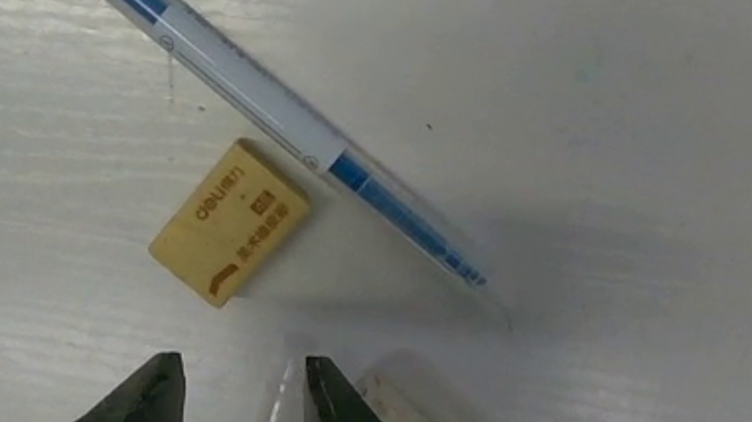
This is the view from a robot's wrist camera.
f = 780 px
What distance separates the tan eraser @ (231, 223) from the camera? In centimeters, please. 17
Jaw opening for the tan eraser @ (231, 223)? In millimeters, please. 22
